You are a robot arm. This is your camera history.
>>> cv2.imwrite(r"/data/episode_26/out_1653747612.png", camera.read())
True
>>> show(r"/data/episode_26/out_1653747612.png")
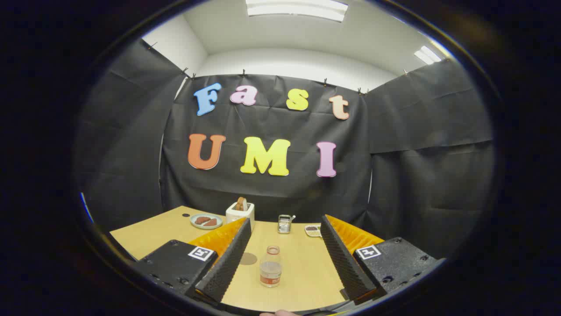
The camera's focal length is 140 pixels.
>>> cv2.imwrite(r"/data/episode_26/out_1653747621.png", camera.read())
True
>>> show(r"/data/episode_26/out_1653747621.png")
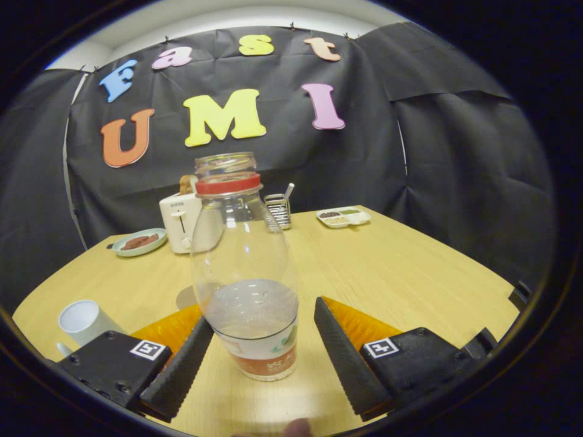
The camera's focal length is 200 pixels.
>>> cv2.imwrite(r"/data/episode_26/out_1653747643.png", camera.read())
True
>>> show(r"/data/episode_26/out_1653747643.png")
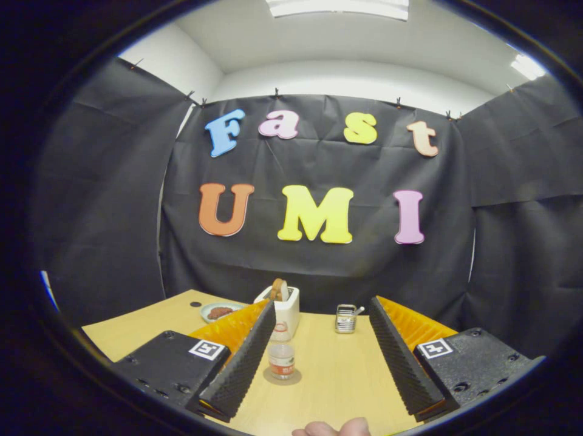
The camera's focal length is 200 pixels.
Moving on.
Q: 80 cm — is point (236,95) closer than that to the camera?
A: Nope.
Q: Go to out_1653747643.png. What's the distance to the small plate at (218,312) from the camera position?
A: Roughly 68.8 cm.
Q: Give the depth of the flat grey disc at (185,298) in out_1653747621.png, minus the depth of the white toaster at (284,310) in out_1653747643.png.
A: -24.6 cm.
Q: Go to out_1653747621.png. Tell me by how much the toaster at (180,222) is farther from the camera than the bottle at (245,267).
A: Roughly 32.8 cm.
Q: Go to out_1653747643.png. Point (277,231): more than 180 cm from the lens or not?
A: Nope.
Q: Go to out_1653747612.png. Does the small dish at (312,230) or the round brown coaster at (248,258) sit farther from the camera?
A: The small dish.
